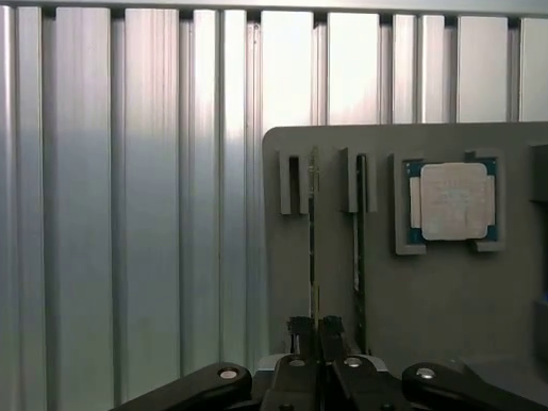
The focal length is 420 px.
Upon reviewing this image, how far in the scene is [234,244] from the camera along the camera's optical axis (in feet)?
0.825

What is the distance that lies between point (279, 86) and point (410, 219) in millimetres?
109

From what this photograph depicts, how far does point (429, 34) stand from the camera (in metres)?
0.247

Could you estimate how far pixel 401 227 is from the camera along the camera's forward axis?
0.764 ft

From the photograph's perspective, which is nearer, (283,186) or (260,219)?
(283,186)

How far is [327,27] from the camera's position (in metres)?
0.252

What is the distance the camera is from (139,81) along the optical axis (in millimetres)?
248

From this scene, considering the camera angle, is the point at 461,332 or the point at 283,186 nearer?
the point at 283,186

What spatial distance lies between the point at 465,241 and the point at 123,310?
0.206 metres

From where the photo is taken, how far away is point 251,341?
0.253 m

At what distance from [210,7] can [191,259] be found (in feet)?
0.492

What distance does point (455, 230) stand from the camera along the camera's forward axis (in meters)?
0.231

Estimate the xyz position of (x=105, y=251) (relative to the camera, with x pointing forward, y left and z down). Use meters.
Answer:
(0.250, 0.099, 0.027)

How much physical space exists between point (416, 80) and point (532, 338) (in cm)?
17.1

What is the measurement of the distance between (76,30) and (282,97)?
12.7cm

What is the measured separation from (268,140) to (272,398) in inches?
6.84

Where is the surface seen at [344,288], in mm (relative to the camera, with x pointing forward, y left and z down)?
(243, -41, 48)

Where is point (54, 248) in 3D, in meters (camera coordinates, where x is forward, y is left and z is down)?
(0.250, 0.129, 0.025)

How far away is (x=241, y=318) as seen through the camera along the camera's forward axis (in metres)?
0.253

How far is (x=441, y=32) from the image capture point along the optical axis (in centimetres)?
24.7
